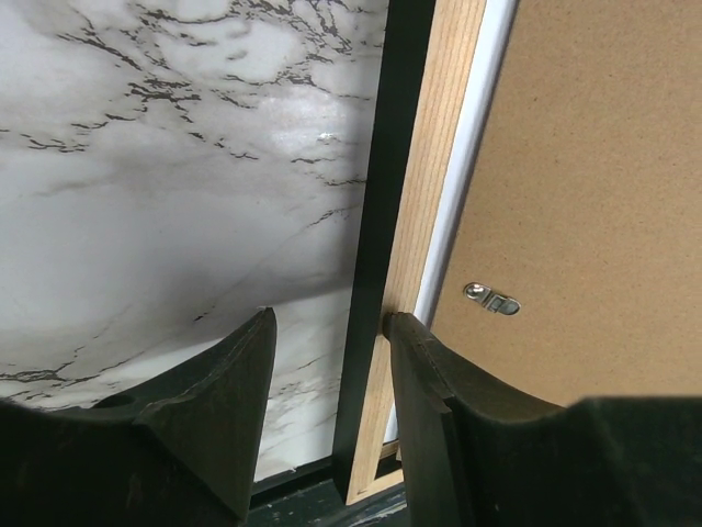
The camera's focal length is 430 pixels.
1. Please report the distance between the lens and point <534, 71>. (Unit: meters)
0.129 m
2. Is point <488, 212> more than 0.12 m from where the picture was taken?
yes
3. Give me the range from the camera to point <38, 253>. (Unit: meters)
0.107 m
